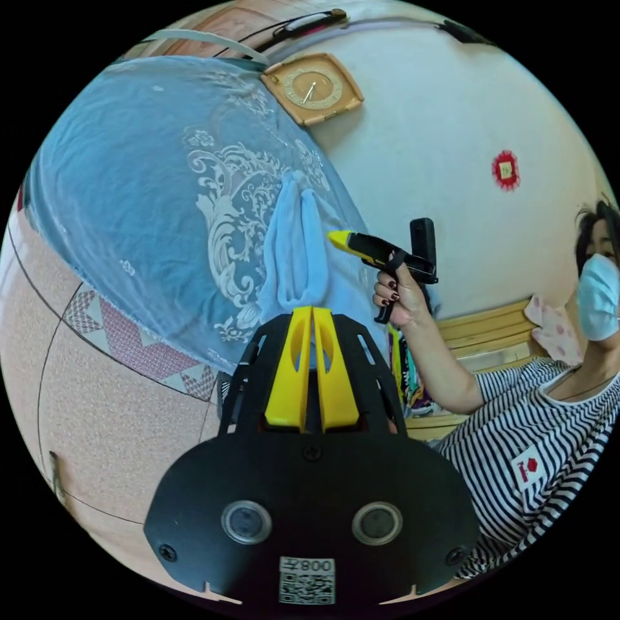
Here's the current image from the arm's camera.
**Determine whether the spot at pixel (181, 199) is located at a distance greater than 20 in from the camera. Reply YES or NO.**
NO

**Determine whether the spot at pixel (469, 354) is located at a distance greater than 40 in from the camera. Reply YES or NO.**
YES

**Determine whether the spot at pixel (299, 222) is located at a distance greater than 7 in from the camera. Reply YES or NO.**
YES

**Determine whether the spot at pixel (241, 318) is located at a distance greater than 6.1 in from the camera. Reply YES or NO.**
YES

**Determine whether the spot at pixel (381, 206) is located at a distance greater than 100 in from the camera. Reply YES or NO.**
NO

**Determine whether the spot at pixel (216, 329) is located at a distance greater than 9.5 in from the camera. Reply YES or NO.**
YES

